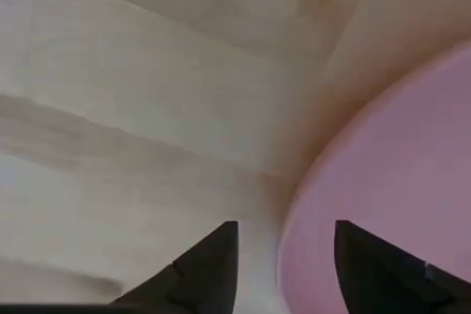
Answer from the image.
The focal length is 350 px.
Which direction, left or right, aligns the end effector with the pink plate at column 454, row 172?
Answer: Right.
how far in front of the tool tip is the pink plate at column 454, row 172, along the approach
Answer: 56 millimeters.
